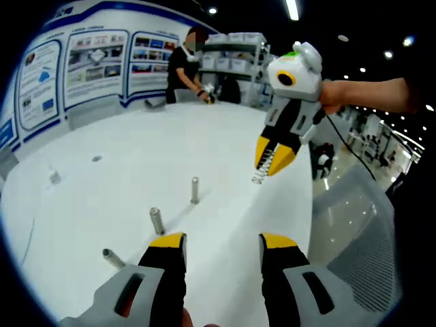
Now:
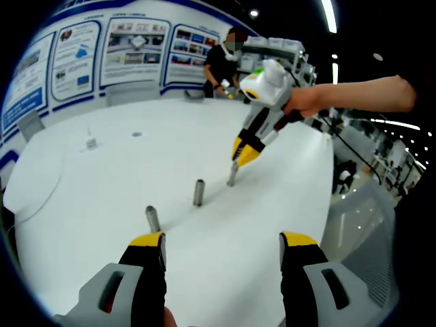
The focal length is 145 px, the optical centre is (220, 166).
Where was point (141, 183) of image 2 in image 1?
[104, 215]
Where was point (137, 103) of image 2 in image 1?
[99, 122]
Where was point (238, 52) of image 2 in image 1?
[198, 52]
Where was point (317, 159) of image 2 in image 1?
hidden
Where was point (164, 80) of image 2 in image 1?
[127, 91]
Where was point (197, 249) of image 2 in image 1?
hidden
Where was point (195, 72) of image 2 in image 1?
[157, 79]
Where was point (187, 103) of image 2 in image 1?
[147, 113]
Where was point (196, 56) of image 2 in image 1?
[156, 62]
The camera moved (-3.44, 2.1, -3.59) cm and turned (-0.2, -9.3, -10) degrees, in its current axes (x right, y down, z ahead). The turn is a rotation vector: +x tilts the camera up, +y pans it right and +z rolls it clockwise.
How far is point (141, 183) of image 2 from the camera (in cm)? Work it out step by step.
In image 1: (104, 215)
Lens distortion: too large to triangulate
Depth ≈ 26.6 cm
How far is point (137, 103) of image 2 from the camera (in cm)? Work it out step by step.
In image 1: (99, 122)
Lens distortion: too large to triangulate
Depth ≈ 79.4 cm
